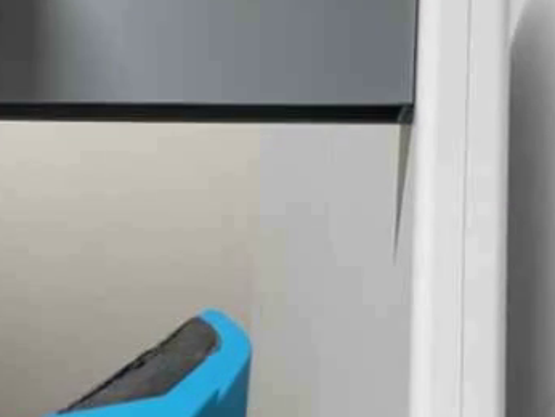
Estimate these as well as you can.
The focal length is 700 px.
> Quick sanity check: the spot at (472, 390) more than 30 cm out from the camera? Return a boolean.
False
